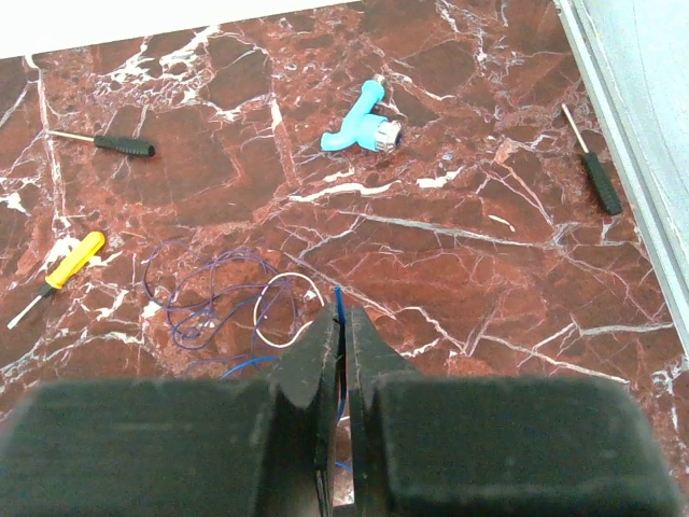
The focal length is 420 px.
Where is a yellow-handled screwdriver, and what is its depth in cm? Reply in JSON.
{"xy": [72, 263], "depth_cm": 45.5}
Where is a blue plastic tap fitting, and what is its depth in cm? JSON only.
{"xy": [369, 129], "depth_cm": 45.5}
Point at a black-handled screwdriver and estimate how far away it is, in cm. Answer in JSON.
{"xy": [604, 187], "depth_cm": 43.7}
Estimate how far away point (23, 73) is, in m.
0.553
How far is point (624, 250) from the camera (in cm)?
43.2
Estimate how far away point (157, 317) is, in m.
0.446
